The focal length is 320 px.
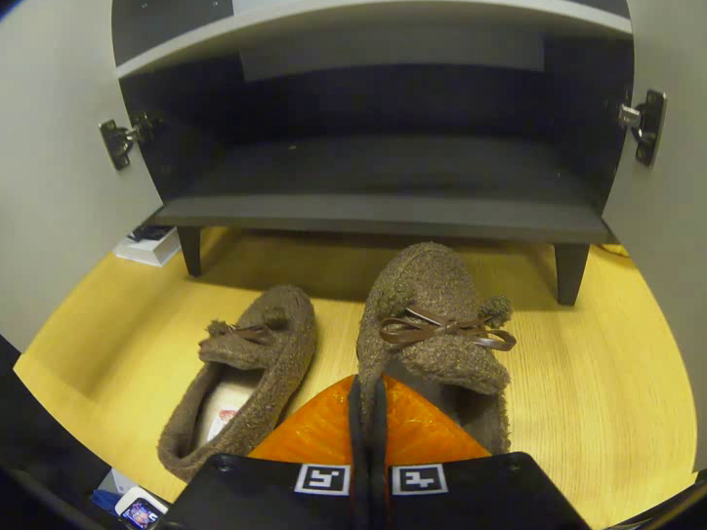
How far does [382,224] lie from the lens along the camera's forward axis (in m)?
0.23

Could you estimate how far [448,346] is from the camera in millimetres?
132

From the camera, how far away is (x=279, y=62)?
37.5cm

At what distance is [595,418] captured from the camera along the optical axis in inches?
6.68

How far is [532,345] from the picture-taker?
24.7 centimetres

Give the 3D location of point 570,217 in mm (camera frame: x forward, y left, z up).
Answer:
(204, -175, 42)

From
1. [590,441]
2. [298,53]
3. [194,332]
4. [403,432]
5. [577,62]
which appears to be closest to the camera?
[403,432]

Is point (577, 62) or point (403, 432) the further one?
point (577, 62)

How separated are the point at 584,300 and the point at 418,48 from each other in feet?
1.39

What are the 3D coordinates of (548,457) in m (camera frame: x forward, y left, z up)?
(0.158, -0.145, -0.171)

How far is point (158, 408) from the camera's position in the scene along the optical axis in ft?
0.76

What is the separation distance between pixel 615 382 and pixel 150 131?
560 millimetres

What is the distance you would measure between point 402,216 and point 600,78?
0.23 metres

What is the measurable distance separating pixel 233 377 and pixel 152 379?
0.12 metres

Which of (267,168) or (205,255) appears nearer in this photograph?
(267,168)

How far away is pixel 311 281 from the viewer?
356 millimetres

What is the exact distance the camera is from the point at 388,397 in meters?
0.12

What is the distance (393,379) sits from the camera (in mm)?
141

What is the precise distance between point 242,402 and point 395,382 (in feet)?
0.49

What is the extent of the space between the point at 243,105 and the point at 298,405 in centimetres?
48.6

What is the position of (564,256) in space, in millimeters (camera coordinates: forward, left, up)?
(249, -202, 7)

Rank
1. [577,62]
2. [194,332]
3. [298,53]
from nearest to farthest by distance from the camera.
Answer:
[577,62]
[194,332]
[298,53]

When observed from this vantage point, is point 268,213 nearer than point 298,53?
Yes
